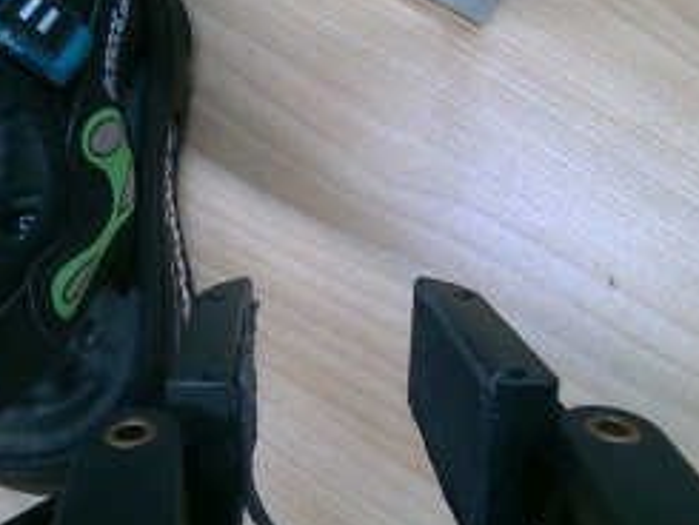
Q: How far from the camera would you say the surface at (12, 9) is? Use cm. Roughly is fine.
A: 11
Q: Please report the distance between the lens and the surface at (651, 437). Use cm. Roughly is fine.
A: 7
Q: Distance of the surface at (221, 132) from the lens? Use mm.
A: 194
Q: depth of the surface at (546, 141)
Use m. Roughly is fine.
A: 0.20
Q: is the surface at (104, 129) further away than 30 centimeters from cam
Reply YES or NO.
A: NO
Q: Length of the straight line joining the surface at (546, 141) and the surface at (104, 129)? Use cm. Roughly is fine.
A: 13
